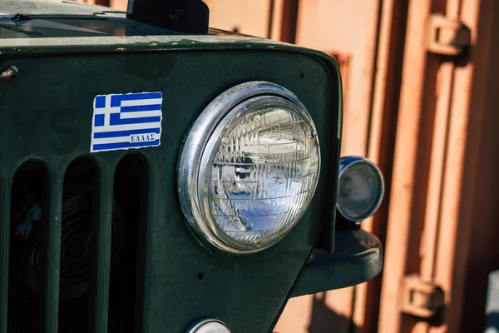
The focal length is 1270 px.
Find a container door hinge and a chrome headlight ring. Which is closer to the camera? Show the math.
Container door hinge: pixel (422, 297), depth ≈ 255.4 cm
Chrome headlight ring: pixel (209, 150), depth ≈ 145.1 cm
Depths: 145.1 < 255.4
Closer to the camera: chrome headlight ring
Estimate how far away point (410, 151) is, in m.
2.52
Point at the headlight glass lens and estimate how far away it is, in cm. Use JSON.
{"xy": [249, 168], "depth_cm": 146.9}
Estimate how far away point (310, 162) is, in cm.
154.7
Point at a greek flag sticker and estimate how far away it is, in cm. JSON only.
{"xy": [126, 121], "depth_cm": 141.3}
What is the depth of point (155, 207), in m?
1.47
